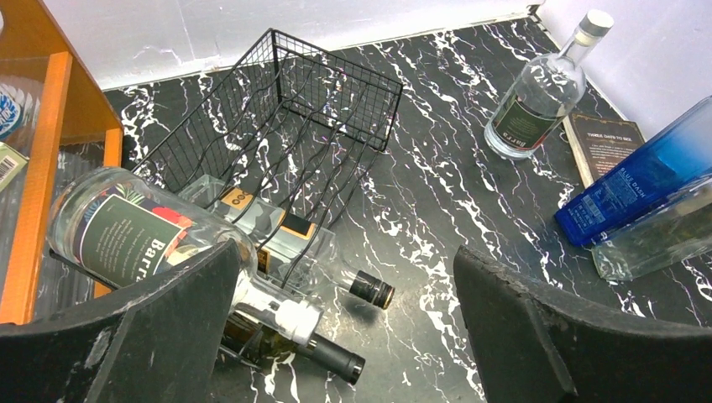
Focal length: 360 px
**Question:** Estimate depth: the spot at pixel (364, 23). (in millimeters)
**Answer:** approx. 705 mm

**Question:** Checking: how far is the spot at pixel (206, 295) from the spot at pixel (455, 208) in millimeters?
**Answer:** approx. 486 mm

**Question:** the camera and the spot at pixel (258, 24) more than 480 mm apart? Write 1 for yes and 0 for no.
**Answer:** 1

